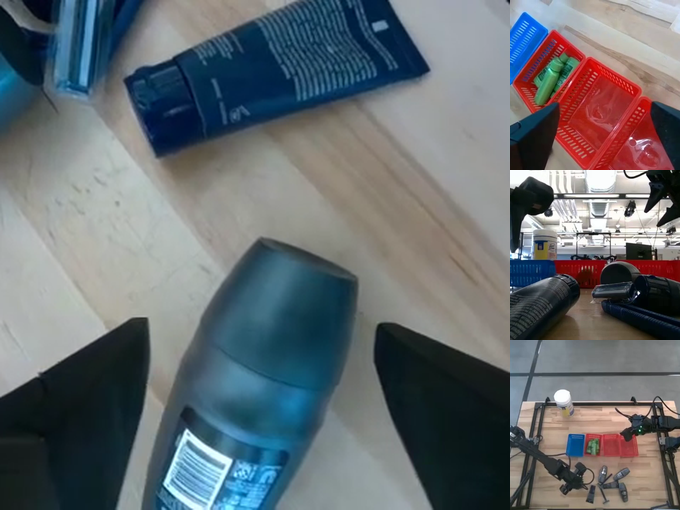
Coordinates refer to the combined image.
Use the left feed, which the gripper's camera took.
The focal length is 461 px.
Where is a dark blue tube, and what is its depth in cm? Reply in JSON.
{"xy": [275, 71], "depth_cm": 15.2}
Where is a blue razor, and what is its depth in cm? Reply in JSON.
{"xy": [84, 43], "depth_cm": 16.1}
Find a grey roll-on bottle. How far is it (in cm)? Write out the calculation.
Position in the image: (264, 361)
Edge pixels: (182, 362), (322, 421)
Apparent size = √((322 - 182)² + (421 - 362)²) = 152 px
Physical size ≈ 4.2 cm
Distance = focal length · physical size / apparent size = 461 · 4.2 / 152 = 12.7 cm
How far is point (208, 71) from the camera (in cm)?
14.8
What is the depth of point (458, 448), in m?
0.08
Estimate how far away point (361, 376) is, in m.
0.16
